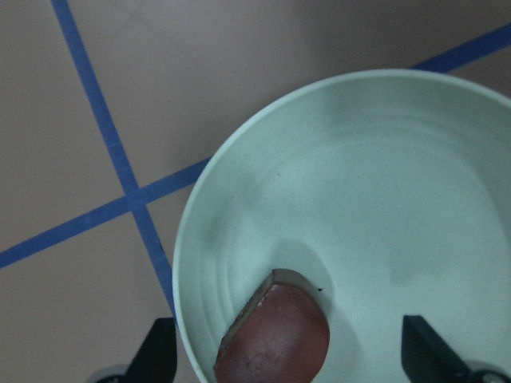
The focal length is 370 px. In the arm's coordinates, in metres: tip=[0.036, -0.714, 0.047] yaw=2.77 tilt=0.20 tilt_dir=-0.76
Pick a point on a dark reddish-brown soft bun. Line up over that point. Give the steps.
Dark reddish-brown soft bun: pixel (275, 334)
Spot straight below the gripper: (287, 321)
Offset right in the picture: about -0.005 m
Offset up in the picture: about -0.006 m
Picture right, in the arm's axes = (cos(yaw), sin(yaw)) = (cos(2.77), sin(2.77)) = (-0.932, 0.363)
Picture up, in the arm's axes = (-sin(yaw), cos(yaw)) = (-0.363, -0.932)
Move = offset right * picture right + offset up * picture up = -0.005 * (-0.932, 0.363) + (-0.006) * (-0.363, -0.932) = (0.007, 0.004) m
Target = tip + move = (0.036, -0.714) + (0.007, 0.004) = (0.043, -0.710) m
Length of the move = sqrt(0.007^2 + 0.004^2) = 0.008 m
Lined up to begin with (within 0.02 m)? 0.008 < 0.02, so yes
